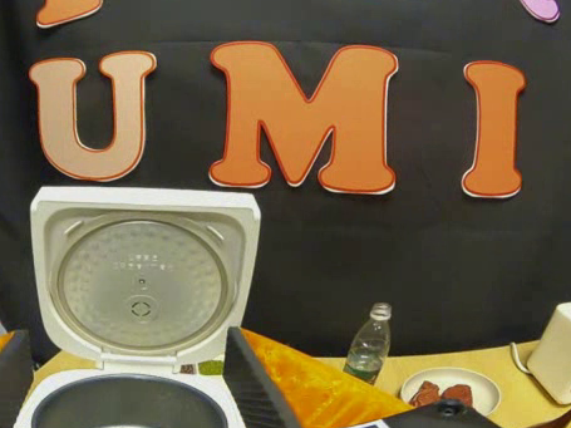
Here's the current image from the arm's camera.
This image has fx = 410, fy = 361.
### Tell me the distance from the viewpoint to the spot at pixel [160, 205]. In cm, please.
37.1 centimetres

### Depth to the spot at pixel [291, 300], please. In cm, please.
80.5 centimetres

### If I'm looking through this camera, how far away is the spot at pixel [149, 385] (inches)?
17.4 inches

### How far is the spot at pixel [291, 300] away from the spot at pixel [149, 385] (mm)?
404 millimetres

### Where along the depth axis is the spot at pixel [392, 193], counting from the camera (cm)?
75.7 centimetres

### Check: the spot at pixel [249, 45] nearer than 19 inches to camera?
no

